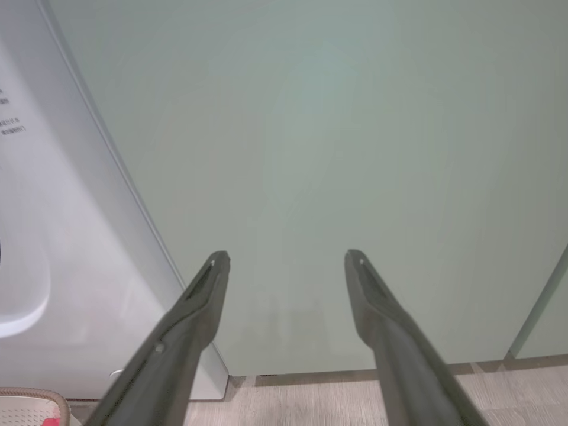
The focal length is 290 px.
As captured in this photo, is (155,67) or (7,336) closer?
(155,67)

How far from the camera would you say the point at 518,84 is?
0.211 metres

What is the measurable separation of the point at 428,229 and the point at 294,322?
198 mm

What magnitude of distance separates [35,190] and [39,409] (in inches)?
16.03

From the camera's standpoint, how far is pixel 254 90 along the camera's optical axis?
8.60 inches

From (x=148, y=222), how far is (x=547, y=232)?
0.401 metres

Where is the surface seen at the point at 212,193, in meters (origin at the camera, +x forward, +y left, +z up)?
(0.265, 0.064, 0.017)

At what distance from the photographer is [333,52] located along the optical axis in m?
0.204

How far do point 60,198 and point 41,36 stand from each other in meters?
0.125

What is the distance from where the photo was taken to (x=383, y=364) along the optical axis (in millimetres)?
69

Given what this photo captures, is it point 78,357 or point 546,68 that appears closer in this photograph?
point 546,68

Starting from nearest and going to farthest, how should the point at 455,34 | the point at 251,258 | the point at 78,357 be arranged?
the point at 455,34 < the point at 251,258 < the point at 78,357

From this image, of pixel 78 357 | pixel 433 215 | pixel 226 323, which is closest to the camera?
pixel 433 215

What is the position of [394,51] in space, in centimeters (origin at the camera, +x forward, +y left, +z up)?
(20.2, -7.5, 10.9)

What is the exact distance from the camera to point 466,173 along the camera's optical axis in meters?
0.249

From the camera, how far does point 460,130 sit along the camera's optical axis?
229 millimetres

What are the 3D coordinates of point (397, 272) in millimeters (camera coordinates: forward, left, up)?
(314, -126, -66)

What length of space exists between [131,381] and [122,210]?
252mm

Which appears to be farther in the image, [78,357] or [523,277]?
[78,357]

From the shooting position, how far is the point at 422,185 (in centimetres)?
25.6

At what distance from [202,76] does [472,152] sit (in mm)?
221

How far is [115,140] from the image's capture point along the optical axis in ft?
0.792

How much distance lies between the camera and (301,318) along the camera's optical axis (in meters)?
0.361
